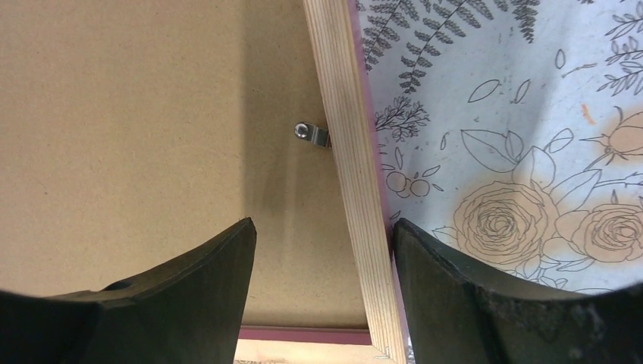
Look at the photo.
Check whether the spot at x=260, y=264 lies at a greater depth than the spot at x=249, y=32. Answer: yes
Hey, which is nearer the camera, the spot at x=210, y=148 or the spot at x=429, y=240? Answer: the spot at x=429, y=240
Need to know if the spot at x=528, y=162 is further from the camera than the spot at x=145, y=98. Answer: no
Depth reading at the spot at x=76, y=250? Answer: 206 millimetres
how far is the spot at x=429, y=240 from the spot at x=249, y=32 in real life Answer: 109 millimetres
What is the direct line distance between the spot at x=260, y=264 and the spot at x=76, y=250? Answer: 128 millimetres
